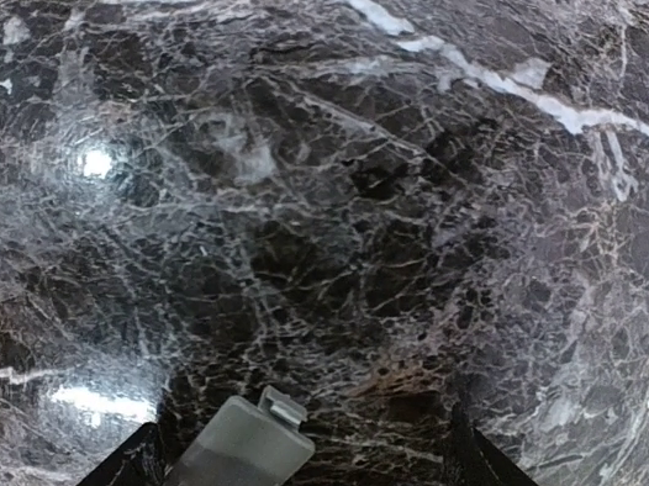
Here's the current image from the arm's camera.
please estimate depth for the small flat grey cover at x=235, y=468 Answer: 9.0 cm.
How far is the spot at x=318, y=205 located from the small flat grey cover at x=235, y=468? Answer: 6.6 cm.
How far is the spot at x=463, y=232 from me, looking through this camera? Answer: 9.8 cm.
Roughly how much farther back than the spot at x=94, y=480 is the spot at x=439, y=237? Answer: 3.4 cm.
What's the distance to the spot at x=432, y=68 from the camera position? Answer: 9.5 cm.
